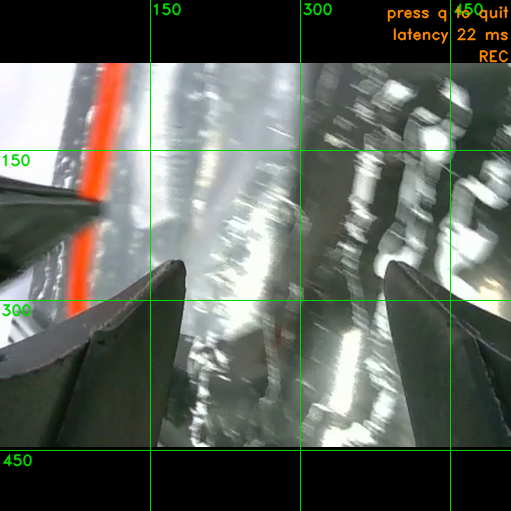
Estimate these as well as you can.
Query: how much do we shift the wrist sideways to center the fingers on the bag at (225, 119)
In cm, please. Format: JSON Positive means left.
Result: {"left_cm": 5.5}
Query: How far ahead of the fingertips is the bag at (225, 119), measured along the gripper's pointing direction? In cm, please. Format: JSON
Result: {"result_cm": 25.8}
